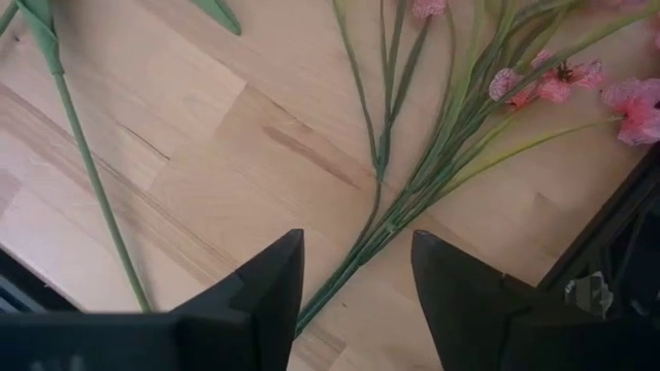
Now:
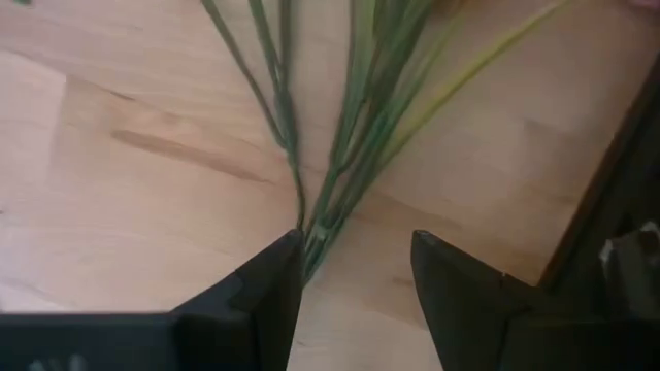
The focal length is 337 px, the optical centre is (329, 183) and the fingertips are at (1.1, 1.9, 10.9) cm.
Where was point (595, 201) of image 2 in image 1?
[570, 257]
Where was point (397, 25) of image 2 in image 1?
[473, 114]
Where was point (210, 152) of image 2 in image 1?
[325, 157]
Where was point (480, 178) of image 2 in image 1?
[498, 222]
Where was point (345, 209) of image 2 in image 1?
[408, 218]
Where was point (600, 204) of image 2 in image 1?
[572, 259]
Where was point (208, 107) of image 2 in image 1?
[334, 128]
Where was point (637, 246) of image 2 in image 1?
[588, 285]
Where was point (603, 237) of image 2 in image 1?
[569, 279]
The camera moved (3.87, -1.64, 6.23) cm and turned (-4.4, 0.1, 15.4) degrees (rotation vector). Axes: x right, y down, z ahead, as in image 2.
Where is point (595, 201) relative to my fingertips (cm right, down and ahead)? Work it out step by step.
Match in image 1: (570, 257)
Lens distortion: small
Without the rotation = (570, 257) rotated by (4.4, -0.1, -15.4) degrees = (575, 165)
Parallax in y = 165 - 201 = -36 px
Pixels from centre = 165 - 183 = -18 px
Depth = (focal length · move down - pixels from centre · move ahead) / parallax = (337 · (-1.64) - (-18) · 6.23) / (-36) = (-552.68 - (-112.14)) / (-36) = -440.54 / (-36) = 12.2 cm
Right of the camera ≈ 9.8 cm
Down from the camera ≈ 0.7 cm
Offset = (right, down, depth) - fingertips = (9.8, 0.7, 12.2) - (1.1, 1.9, 10.9) = (8.7, -1.2, 1.3) cm
Between the fingers? no
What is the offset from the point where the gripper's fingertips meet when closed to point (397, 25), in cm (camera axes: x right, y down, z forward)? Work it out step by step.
Match in image 1: (473, 114)
Lens distortion: small
Without the rotation = (473, 114) rotated by (4.4, -0.1, -15.4) degrees = (448, 50)
Parallax in x = 448 - 397 = 51 px
Pixels from centre = 448 - 329 = 119 px
Depth = (focal length · move right - pixels from centre · move ahead) / parallax = (337 · 3.87 - 119 · 6.23) / 51 = (1304.19 - 741.37) / 51 = 562.82 / 51 = 11.0 cm
Right of the camera = (x - centre x) · depth / focal length = (397 - 329) · 11.0 / 337 = 2.2 cm
Down from the camera = (y - centre y) · depth / focal length = (25 - 183) · 11.0 / 337 = -5.2 cm
Offset = (right, down, depth) - fingertips = (2.2, -5.2, 11.0) - (1.1, 1.9, 10.9) = (1.1, -7.1, 0.1) cm
Between the fingers? no
